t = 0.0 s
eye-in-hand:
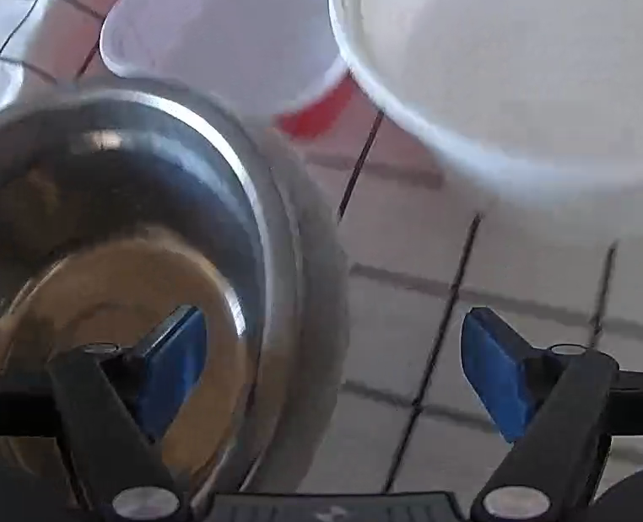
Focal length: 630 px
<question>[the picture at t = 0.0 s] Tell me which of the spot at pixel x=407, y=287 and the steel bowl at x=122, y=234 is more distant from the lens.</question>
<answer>the spot at pixel x=407, y=287</answer>
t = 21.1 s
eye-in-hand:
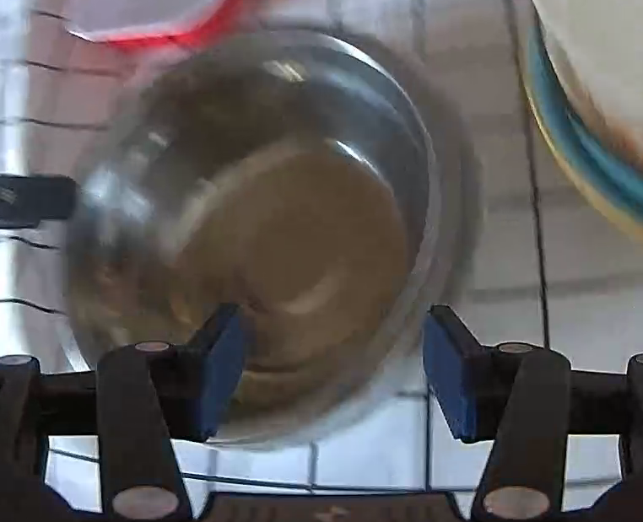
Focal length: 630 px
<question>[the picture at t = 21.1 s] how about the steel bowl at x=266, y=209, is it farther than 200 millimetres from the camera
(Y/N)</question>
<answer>Y</answer>
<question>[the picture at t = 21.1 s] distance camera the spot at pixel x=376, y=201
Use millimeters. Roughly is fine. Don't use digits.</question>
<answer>two hundred sixty-eight millimetres</answer>
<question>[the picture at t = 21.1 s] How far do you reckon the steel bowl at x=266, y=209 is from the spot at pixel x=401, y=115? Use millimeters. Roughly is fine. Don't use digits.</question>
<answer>eighty-six millimetres</answer>
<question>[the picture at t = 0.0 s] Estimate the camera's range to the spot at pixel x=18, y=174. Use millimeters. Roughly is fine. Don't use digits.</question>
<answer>one hundred fifty-nine millimetres</answer>
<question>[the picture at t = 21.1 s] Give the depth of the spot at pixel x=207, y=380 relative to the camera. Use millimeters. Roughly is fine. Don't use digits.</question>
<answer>one hundred one millimetres</answer>
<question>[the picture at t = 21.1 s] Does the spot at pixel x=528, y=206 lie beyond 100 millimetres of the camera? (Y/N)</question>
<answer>Y</answer>
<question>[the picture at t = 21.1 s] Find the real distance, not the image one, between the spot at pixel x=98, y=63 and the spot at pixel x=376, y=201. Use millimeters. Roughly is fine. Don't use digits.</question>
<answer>two hundred twenty-eight millimetres</answer>
